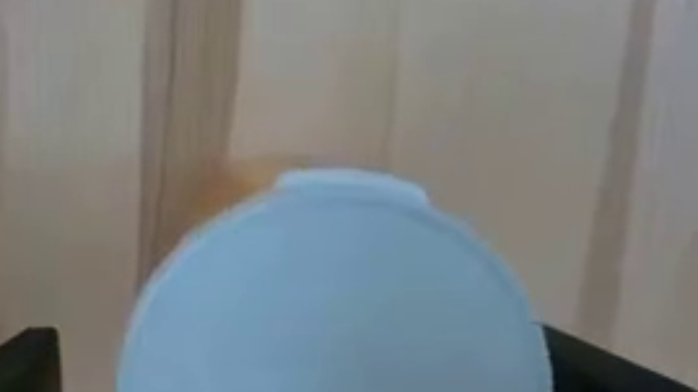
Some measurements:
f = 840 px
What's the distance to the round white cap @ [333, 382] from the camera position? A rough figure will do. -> 9 cm
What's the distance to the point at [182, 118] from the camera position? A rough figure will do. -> 15 cm
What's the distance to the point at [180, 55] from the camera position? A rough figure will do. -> 14 cm
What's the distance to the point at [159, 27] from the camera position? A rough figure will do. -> 14 cm
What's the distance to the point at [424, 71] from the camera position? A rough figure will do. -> 15 cm
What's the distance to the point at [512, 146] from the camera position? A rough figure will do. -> 16 cm
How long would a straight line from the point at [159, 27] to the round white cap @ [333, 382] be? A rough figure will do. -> 8 cm
